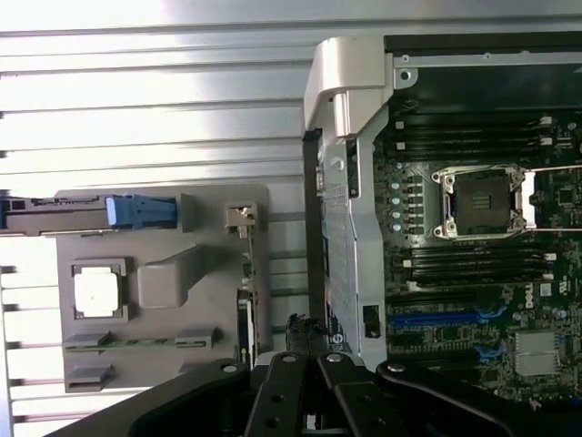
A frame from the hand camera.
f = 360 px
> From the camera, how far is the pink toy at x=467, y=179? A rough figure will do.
I can't see the pink toy here.
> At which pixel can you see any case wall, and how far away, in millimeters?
x=350, y=90, 208 mm
